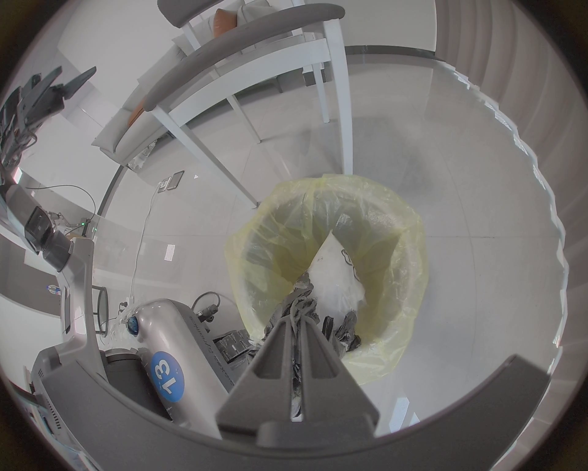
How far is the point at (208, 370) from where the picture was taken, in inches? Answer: Relative to the camera, the point at (208, 370) sits at a depth of 7.9 inches.
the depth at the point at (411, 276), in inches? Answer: The camera depth at the point at (411, 276) is 5.8 inches.
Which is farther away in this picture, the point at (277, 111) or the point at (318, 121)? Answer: For the point at (277, 111) versus the point at (318, 121), the deeper object is the point at (277, 111).
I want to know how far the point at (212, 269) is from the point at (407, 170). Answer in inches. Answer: The direct distance between the point at (212, 269) and the point at (407, 170) works out to 29.8 inches.
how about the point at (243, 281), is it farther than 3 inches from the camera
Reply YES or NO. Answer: YES
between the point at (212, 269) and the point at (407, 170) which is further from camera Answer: Ranking the point at (212, 269) and the point at (407, 170) by depth, the farther comes out as the point at (212, 269).
